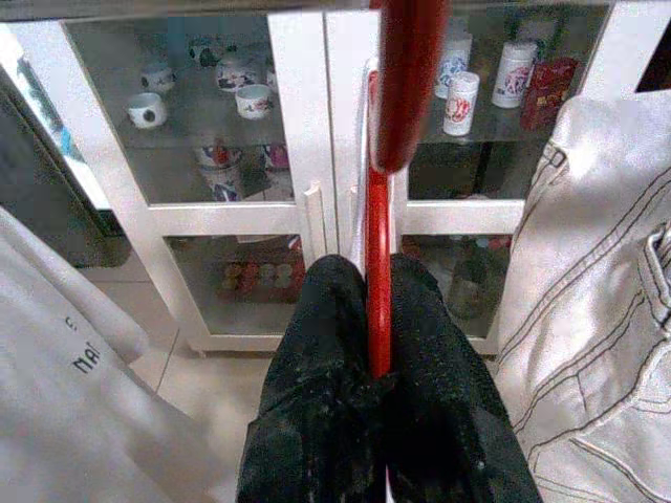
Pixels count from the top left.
<question>Which of these two is further from the camera: the point at (94, 376), the point at (592, 230)?</question>
<answer>point at (94, 376)</answer>
<question>Guess how far the point at (46, 261) is from the lens. Answer in centimetres. Number only.</question>
<answer>36</answer>
<question>The point at (637, 441) or the point at (583, 186): which one is nearer the camera?</question>
<answer>point at (583, 186)</answer>
